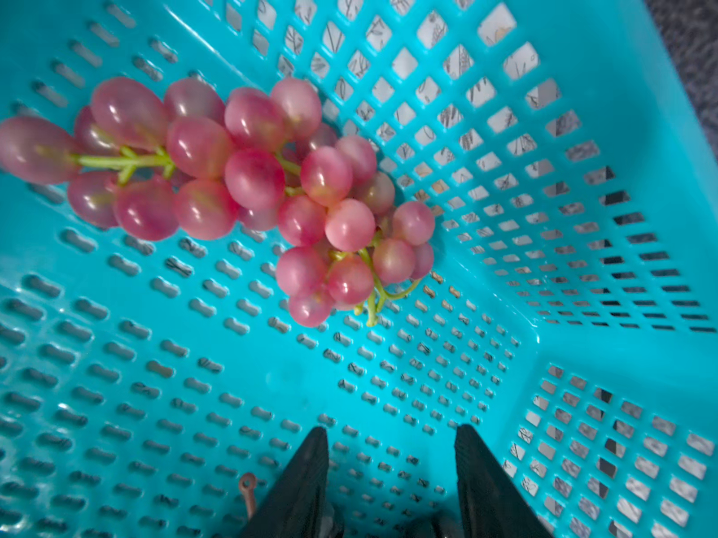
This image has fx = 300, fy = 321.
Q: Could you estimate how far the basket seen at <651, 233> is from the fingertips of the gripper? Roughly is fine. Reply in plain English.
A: From the fingertips, the distance to the basket seen at <651, 233> comes to 11 cm.
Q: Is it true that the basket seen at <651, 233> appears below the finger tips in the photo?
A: No.
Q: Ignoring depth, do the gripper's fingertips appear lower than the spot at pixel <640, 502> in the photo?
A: No.
